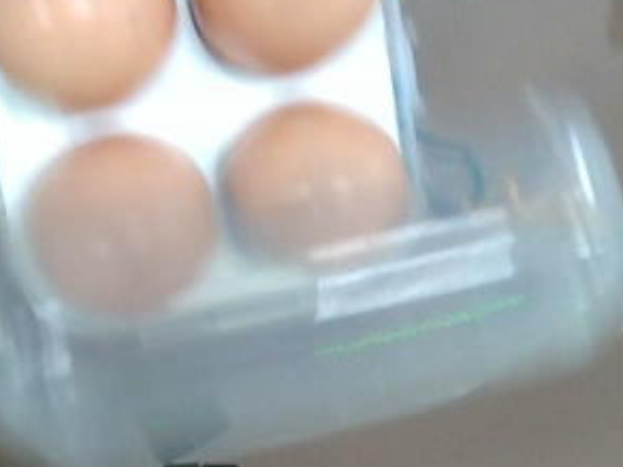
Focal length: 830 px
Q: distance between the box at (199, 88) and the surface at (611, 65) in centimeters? around 13.5 centimeters
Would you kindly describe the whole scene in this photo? Four brown, egg-shaped objects sit in a white tray, with blurry clear plastic around the tray's edge. A thin green line shows on the plastic, and the background is a plain greyish brown.
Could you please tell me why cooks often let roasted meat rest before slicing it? Resting helps the meat keep more of its juices when it is cut.
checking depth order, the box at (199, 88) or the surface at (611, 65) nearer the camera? the box at (199, 88)
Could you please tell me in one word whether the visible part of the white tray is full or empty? Full
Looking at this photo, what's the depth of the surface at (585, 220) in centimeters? around 25.6 centimeters
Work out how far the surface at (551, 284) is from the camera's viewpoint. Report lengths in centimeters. around 22.6 centimeters
